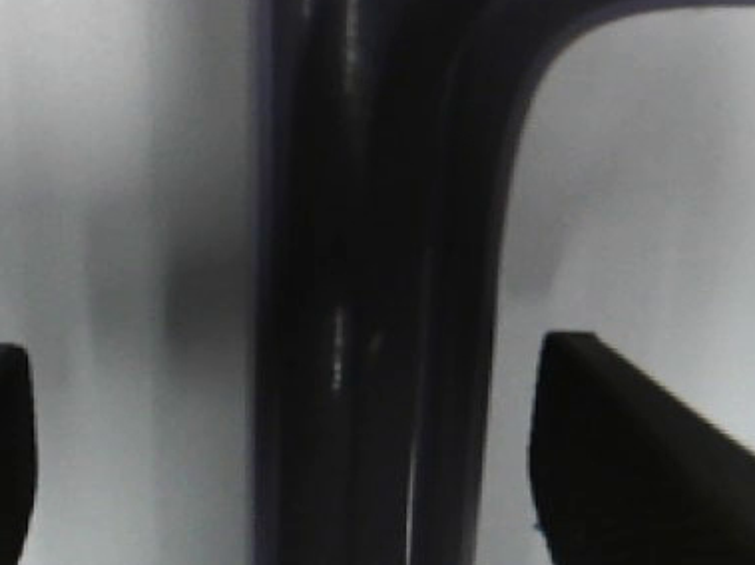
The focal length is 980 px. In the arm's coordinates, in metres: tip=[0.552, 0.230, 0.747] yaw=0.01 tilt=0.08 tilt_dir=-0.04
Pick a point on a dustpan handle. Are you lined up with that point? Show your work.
Dustpan handle: at (343, 217)
Where the gripper would land: (267, 335)
Offset right in the image ≈ 0.010 m
Offset up in the image ≈ 0.016 m
Image right, in the arm's axes = (cos(yaw), sin(yaw)) = (cos(0.01), sin(0.01)) = (1.000, 0.010)
Image up, in the arm's axes = (-sin(yaw), cos(yaw)) = (-0.010, 1.000)
Move = offset right × image right + offset up × image up = 0.010 × (1.000, 0.010) + 0.016 × (-0.010, 1.000) = (0.010, 0.016) m
Goal = tip + move = (0.552, 0.230) + (0.010, 0.016) = (0.562, 0.246) m
Length of the move = √(0.010² + 0.016²) = 0.019 m
Lined up (within 0.02 m)? 0.019 < 0.02, so yes
